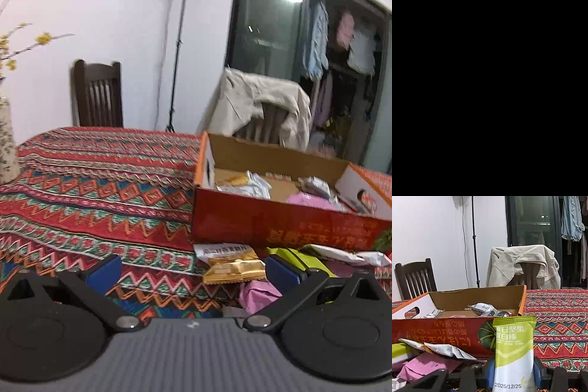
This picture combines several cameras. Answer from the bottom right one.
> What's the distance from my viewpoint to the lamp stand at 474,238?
1.8 metres
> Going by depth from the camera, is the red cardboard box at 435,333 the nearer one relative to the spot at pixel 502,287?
yes
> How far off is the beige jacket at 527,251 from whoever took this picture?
1.1 metres
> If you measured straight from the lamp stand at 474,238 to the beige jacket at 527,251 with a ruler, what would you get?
0.9 metres
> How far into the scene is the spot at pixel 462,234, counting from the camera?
1.7 metres
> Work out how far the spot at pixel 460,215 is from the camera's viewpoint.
1.7 metres
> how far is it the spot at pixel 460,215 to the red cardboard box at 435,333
1.8 metres
